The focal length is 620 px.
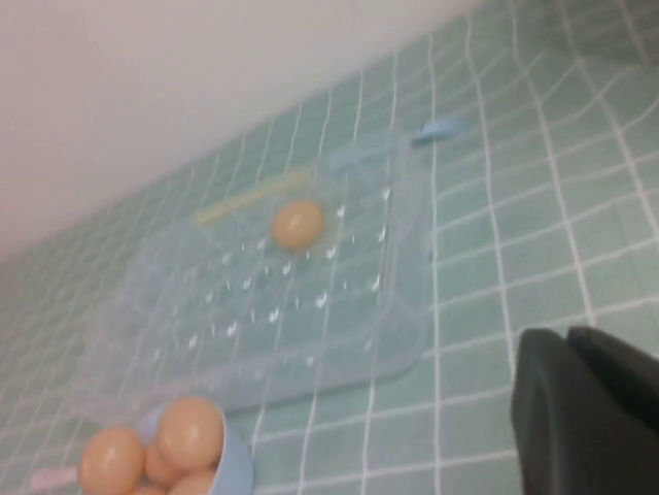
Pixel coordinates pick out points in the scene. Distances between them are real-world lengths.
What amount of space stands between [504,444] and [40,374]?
60.3cm

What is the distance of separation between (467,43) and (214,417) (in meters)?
0.465

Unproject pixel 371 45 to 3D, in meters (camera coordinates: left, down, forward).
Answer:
(-0.061, -0.256, 0.765)

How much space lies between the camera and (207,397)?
1.447 ft

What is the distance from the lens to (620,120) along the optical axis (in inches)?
17.08

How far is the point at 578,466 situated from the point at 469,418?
297 millimetres

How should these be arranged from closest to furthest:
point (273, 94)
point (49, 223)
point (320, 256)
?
1. point (320, 256)
2. point (273, 94)
3. point (49, 223)

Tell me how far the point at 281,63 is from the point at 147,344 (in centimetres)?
39.8

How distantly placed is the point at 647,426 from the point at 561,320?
29.3 cm

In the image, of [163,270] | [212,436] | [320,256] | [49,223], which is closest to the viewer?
[212,436]

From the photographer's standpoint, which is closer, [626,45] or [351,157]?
[626,45]

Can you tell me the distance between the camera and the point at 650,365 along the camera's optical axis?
0.096 meters

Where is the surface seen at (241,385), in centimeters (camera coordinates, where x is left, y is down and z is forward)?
(5.5, 9.0, 43.1)

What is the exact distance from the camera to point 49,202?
3.453 ft

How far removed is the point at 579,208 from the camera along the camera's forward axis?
40.4 cm

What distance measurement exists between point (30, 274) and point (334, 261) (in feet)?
2.370

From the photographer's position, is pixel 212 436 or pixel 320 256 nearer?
pixel 212 436

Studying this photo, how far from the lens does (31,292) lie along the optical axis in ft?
3.219

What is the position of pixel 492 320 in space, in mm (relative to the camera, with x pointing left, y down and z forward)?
(-106, 41, 386)

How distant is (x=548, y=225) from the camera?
16.16 inches

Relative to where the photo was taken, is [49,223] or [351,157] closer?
[351,157]

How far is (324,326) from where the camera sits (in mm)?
477

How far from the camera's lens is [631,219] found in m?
0.374
